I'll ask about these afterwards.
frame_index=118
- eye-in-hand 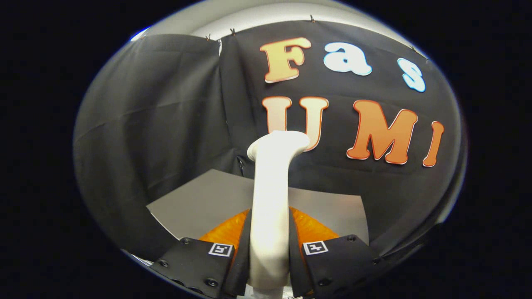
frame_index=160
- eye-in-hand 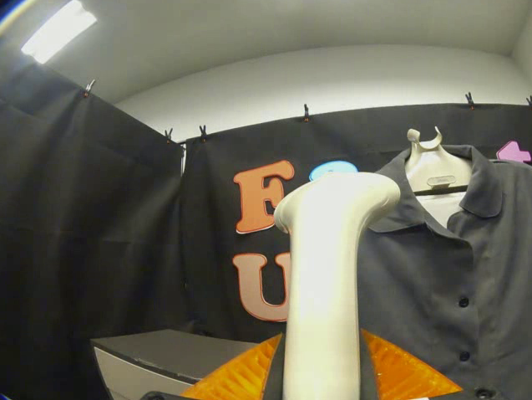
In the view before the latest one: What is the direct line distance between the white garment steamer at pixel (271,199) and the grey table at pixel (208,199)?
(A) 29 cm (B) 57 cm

(A)

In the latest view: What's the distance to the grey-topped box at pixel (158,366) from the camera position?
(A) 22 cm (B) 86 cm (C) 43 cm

(C)

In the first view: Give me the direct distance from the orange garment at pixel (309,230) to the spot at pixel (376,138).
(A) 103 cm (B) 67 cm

(B)

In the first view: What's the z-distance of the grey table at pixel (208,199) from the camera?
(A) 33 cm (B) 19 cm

(A)

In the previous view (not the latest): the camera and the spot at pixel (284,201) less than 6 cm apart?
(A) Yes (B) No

(B)

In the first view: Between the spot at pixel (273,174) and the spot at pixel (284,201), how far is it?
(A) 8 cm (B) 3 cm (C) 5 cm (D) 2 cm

(B)

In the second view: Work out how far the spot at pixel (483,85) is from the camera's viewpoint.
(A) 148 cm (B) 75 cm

(A)

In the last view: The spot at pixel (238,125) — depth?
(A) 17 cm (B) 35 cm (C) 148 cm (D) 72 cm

(C)

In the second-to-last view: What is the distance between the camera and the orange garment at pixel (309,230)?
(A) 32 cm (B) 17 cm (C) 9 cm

(C)

